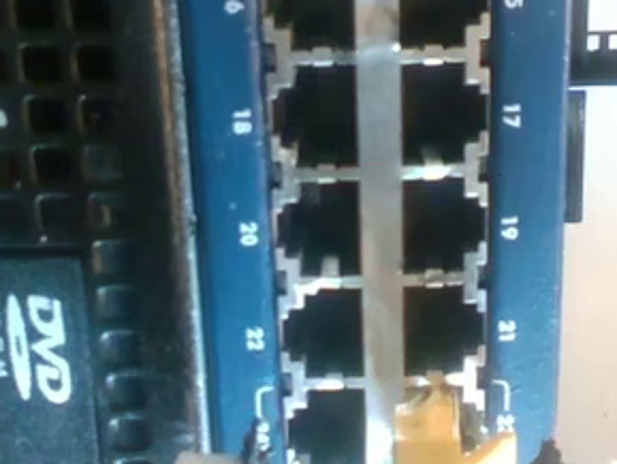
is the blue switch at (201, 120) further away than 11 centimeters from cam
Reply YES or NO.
YES
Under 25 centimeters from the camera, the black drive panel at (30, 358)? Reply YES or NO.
YES
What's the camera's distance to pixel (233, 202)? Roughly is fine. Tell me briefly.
Somewhere near 15 centimeters.
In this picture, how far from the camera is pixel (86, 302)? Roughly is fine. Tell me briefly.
Estimated at 15 centimeters.
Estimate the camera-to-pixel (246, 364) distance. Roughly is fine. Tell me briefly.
Approximately 16 centimeters.
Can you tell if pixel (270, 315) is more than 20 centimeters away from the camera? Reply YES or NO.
NO
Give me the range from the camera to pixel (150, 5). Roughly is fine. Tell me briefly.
The depth is 14 centimeters.
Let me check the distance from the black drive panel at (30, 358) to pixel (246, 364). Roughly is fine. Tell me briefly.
About 3 centimeters, straight-line.
